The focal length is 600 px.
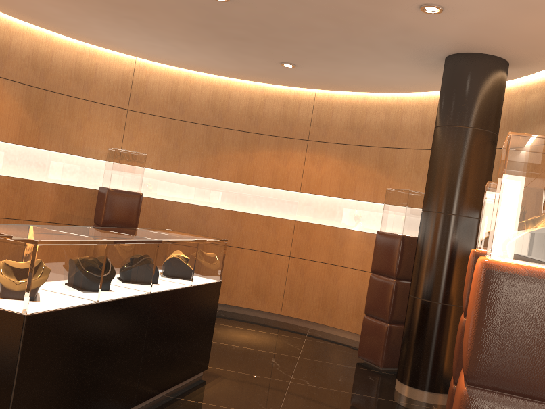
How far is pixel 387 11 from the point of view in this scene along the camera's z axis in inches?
192

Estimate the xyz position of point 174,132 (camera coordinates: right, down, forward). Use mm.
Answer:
(-1393, -1017, 8562)

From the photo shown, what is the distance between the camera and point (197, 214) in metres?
8.64

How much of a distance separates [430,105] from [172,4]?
352 centimetres

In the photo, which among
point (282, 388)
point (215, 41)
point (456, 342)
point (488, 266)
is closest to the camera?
point (488, 266)

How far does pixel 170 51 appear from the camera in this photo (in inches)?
299

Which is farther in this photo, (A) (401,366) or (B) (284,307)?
(B) (284,307)

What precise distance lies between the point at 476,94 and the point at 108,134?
493cm

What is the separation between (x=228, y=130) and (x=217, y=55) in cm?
149

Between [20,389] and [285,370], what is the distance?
3285 mm

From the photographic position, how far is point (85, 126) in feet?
26.4

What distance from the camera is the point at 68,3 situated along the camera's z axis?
20.4ft

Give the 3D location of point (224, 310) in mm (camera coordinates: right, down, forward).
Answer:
(-695, 1531, 8691)

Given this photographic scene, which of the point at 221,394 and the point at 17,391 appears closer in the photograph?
the point at 17,391

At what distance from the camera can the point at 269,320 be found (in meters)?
8.45

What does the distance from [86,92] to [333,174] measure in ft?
11.4

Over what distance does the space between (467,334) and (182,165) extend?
22.0 ft

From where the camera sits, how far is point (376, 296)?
6.67 m

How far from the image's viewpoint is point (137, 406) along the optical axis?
432 centimetres

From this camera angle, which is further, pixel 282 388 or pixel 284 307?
pixel 284 307

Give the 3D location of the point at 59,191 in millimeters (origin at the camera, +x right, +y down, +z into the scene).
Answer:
(-2769, -168, 7935)

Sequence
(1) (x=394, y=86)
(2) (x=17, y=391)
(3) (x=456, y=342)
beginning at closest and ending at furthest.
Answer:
(2) (x=17, y=391) < (3) (x=456, y=342) < (1) (x=394, y=86)

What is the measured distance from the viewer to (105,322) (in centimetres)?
370
